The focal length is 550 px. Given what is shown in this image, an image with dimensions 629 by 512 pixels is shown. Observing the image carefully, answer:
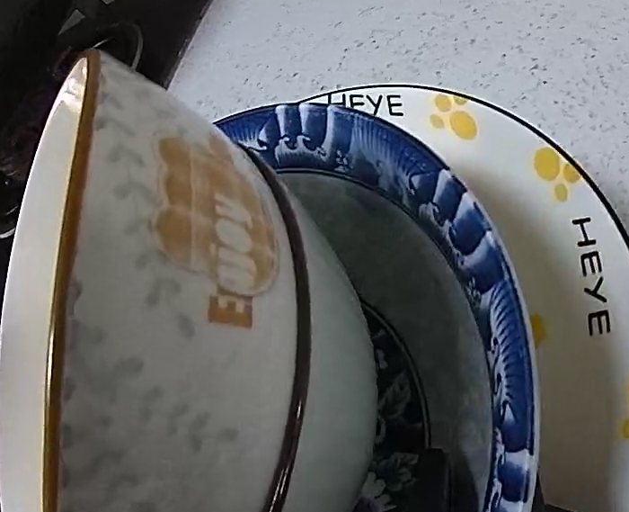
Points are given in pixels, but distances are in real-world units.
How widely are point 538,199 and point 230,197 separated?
0.269 ft

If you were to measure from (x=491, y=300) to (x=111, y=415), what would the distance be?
0.231ft

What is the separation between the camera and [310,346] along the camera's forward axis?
0.300ft

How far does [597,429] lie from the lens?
0.104 metres

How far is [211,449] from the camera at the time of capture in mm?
72

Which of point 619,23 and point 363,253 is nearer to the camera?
point 363,253

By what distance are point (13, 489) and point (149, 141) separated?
9.9cm

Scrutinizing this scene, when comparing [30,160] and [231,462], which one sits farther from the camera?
[30,160]

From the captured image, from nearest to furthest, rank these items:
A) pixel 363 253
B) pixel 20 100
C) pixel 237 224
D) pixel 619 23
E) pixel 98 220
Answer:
1. pixel 98 220
2. pixel 237 224
3. pixel 363 253
4. pixel 619 23
5. pixel 20 100

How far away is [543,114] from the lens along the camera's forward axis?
0.213 m

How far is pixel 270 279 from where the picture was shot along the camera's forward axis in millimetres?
88

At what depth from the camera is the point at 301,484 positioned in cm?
8.7

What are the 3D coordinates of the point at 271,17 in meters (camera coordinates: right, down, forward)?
(-0.038, -0.169, 0.366)

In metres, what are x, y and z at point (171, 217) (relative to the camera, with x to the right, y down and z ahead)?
(-0.020, -0.006, 0.074)

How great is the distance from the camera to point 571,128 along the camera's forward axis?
0.203m

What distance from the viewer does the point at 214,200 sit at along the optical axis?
3.29 inches

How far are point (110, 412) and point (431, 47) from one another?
257mm

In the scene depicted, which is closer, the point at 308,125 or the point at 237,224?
the point at 237,224

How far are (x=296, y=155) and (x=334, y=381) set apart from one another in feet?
0.239

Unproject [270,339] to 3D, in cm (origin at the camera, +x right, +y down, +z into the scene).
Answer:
(-0.7, 1.3, 8.3)

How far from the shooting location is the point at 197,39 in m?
0.400

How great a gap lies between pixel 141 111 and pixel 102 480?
2.06 inches

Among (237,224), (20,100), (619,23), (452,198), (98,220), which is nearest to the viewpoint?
(98,220)
